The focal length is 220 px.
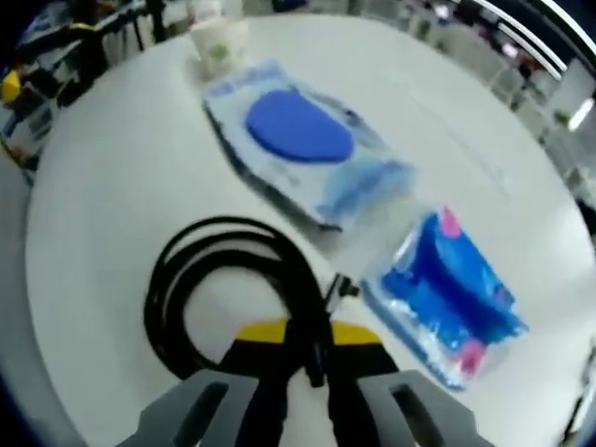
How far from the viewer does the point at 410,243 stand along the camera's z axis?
0.389 feet

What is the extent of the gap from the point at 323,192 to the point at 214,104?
146mm

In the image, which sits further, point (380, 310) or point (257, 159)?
point (257, 159)

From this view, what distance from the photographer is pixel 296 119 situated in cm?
18.1

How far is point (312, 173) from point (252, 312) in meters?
0.104

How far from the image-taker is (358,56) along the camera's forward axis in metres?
0.310

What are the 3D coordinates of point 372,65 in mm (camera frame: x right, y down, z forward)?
(127, -275, 295)

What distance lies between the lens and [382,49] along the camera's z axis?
1.195ft

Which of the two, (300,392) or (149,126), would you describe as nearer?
(300,392)

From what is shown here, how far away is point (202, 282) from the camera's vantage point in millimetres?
128

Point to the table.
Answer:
(100, 189)

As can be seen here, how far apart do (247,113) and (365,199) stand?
139mm

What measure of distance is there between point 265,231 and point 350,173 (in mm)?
77

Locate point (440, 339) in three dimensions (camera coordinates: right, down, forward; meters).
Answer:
(0.098, 0.081, 0.114)

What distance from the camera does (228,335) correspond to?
115 mm

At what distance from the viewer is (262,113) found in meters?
0.182

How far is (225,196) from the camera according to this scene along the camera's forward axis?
0.511 ft

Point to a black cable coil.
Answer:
(223, 282)

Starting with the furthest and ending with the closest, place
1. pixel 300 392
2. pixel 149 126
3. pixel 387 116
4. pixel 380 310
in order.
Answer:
pixel 387 116 > pixel 149 126 > pixel 380 310 > pixel 300 392
